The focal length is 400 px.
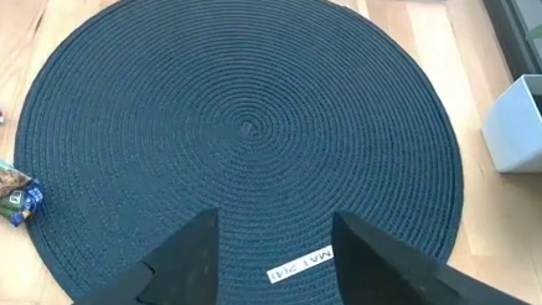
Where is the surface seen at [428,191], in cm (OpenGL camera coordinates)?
(13.7, -3.5, -36.1)

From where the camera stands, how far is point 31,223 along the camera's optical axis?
27.8 cm

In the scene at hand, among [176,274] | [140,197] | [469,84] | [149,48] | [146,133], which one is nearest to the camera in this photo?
[176,274]

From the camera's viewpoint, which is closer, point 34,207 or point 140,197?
point 34,207

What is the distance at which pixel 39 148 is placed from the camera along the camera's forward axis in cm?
30.8

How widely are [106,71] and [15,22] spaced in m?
0.105

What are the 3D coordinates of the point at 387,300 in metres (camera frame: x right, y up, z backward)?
(0.022, -0.028, -0.076)

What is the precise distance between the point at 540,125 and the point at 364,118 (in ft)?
0.444

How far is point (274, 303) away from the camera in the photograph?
28.8 centimetres

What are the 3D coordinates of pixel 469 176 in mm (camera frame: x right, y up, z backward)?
(181, -23, -379)

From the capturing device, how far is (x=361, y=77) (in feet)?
1.333

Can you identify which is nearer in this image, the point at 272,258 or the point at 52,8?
the point at 272,258

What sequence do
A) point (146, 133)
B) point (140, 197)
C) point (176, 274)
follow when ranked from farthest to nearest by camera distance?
point (146, 133) > point (140, 197) > point (176, 274)

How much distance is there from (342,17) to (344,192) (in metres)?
0.202

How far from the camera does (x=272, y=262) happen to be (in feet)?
0.992

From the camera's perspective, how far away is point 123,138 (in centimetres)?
32.6

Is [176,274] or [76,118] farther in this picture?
[76,118]

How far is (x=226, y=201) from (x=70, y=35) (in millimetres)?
220

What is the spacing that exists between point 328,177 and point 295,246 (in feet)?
0.225

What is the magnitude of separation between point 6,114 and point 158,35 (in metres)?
0.154

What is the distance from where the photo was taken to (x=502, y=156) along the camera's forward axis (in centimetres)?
36.9

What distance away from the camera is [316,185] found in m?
0.342

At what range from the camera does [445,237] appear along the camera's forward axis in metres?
0.342
